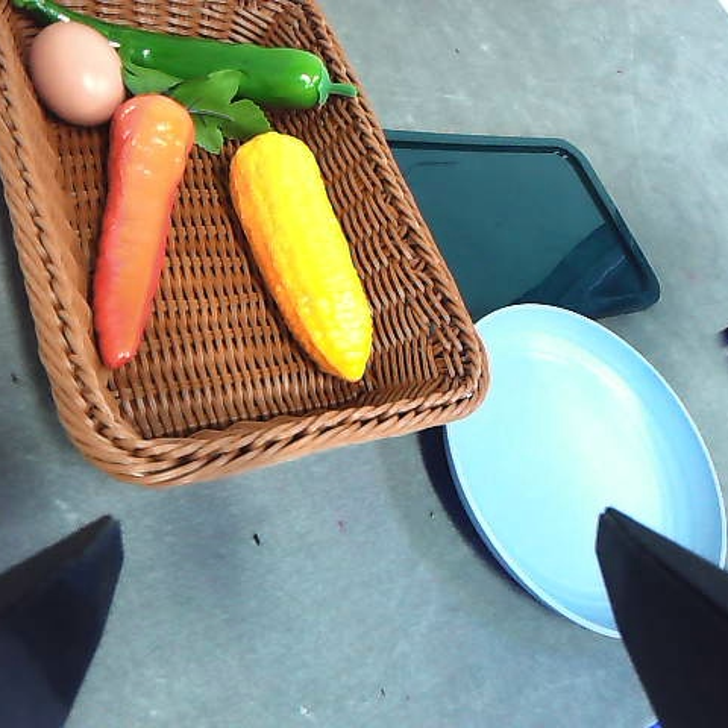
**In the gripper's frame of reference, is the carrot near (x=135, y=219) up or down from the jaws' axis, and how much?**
up by 0.024 m

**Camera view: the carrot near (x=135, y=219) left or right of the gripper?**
left

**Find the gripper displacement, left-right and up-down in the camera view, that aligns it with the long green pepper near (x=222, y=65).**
left by 0.077 m and up by 0.092 m

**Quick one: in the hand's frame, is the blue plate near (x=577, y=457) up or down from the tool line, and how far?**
down by 0.131 m

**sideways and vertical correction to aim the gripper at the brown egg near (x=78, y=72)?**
left by 0.135 m and up by 0.086 m

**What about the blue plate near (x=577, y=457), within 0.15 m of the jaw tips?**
no

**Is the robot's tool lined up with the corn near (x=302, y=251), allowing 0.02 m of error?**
no

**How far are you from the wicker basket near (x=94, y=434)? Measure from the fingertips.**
0.144 m

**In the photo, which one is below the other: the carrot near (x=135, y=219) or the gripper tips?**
the gripper tips

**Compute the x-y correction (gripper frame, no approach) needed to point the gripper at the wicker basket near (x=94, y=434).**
left by 0.092 m and down by 0.033 m

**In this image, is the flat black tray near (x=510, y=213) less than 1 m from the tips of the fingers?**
yes

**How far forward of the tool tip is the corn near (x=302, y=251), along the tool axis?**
0.226 m

